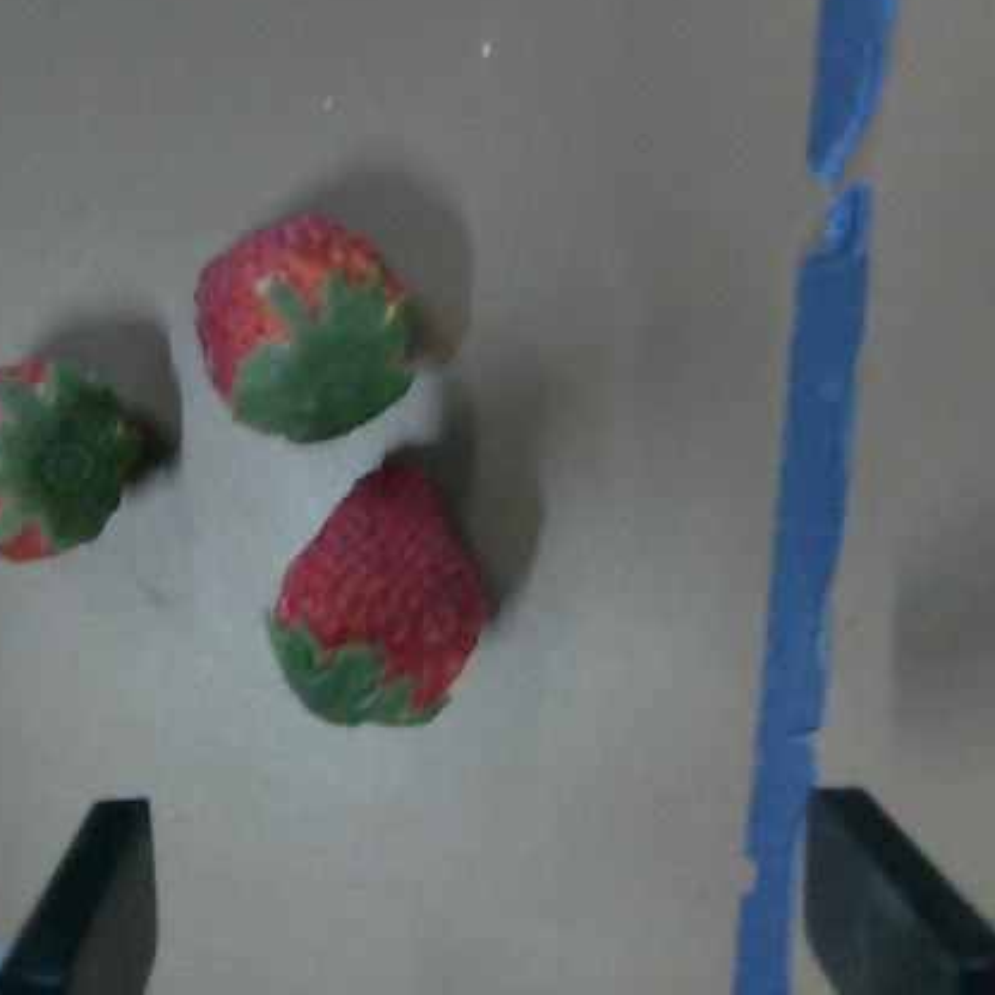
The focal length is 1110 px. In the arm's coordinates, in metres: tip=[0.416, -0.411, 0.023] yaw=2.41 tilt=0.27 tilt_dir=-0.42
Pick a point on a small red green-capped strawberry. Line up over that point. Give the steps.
Small red green-capped strawberry: at (302, 307)
Spot straight below the gripper: (508, 726)
Gap right in the image ≈ -0.024 m
Gap up in the image ≈ 0.074 m
Image right, in the arm's axes = (cos(yaw), sin(yaw)) = (cos(2.41), sin(2.41)) = (-0.744, 0.668)
Image up, in the arm's axes = (-sin(yaw), cos(yaw)) = (-0.668, -0.744)
Move = gap right × image right + gap up × image up = -0.024 × (-0.744, 0.668) + 0.074 × (-0.668, -0.744) = (-0.032, -0.071) m
New position = tip + move = (0.416, -0.411) + (-0.032, -0.071) = (0.384, -0.482) m
Distance to move = √((-0.032)² + (-0.071)²) = 0.078 m
Lined up already (within 0.02 m)? 0.078 ≥ 0.02, so no
